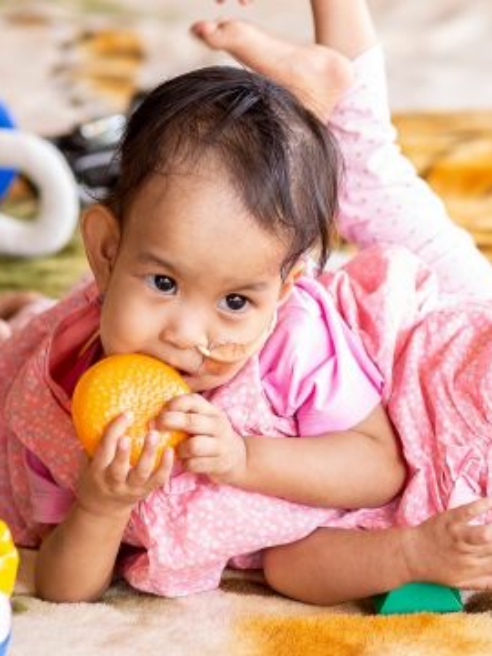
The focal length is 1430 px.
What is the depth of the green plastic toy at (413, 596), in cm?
118.8
